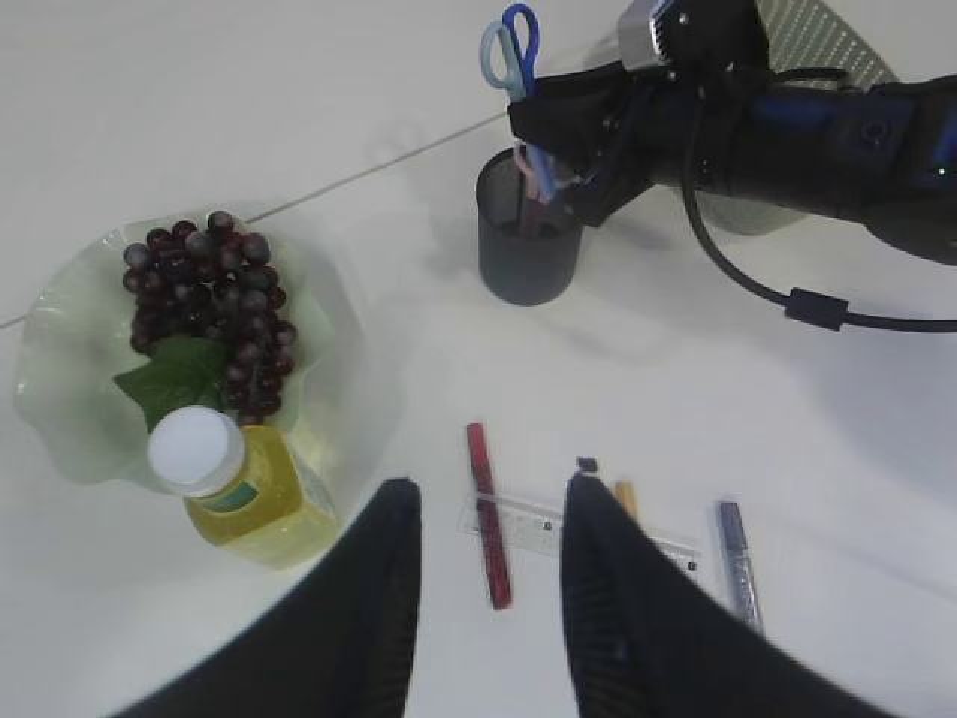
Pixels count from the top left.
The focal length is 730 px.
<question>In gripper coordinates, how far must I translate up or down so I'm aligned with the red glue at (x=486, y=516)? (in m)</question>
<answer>Down 0.236 m.</answer>
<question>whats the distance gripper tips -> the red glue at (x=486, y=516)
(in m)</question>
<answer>About 0.415 m.</answer>
